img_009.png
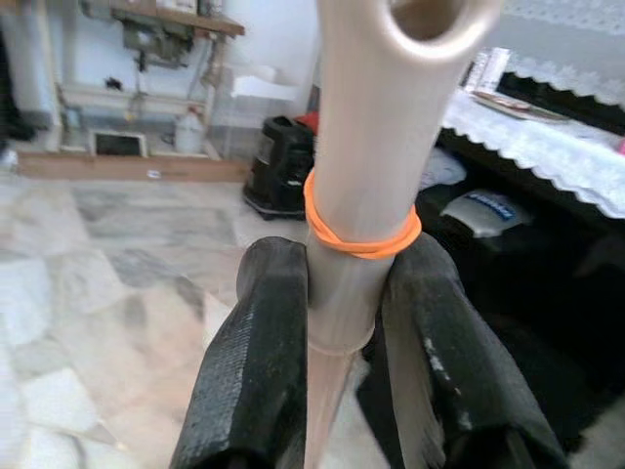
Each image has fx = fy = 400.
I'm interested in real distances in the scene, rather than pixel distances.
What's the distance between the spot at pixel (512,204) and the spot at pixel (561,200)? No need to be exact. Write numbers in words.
Eighteen centimetres
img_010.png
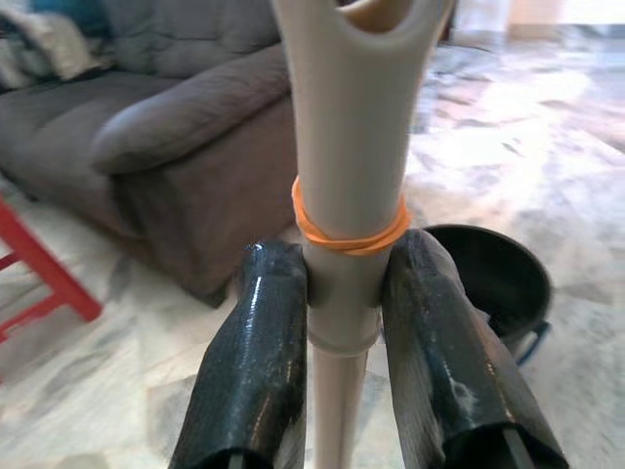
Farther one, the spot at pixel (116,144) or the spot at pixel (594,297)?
The spot at pixel (594,297)
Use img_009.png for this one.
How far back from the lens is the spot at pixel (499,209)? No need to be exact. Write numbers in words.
One hundred fourteen centimetres
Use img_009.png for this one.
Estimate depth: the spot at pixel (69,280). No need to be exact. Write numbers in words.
One hundred twenty-three centimetres
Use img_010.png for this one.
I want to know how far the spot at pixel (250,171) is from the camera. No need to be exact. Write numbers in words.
Ninety-four centimetres
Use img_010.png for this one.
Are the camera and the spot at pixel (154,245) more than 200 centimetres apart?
Nope
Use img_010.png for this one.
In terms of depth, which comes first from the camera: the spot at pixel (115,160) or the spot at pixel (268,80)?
The spot at pixel (115,160)
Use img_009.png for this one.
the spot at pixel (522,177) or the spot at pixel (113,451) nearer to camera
The spot at pixel (113,451)
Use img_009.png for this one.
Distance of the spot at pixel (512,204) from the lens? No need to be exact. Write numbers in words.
One hundred sixteen centimetres
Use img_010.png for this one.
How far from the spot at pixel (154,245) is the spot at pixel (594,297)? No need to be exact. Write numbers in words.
One hundred nine centimetres
